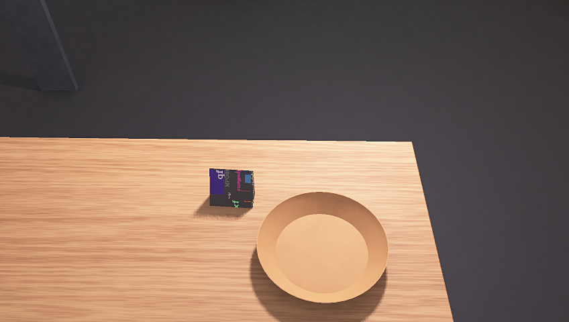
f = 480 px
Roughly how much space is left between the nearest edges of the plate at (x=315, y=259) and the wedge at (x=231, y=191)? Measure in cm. 6 cm
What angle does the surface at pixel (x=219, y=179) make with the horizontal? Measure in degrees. 61 degrees
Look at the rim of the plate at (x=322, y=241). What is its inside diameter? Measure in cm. 25 cm
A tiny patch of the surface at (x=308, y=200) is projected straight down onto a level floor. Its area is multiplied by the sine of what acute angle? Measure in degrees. 46 degrees
